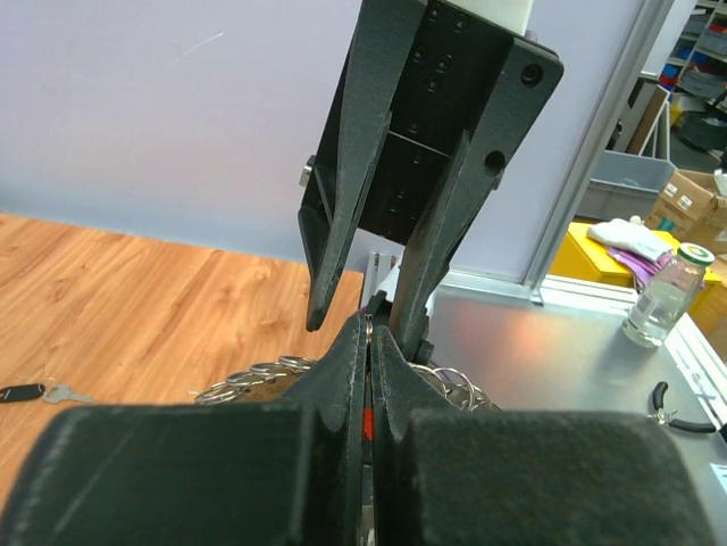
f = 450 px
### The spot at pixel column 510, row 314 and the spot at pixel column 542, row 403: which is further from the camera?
Farther: the spot at pixel column 510, row 314

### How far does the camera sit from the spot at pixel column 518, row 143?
The spot at pixel column 518, row 143 sits about 16.2 cm away.

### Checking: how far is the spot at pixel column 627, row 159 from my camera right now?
Roughly 208.1 cm.

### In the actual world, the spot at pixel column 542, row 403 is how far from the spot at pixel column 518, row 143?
Roughly 51.7 cm.

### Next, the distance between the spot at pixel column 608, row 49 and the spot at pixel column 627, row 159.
Roughly 176.1 cm.

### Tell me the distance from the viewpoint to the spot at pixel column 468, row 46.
Close to 16.1 cm.

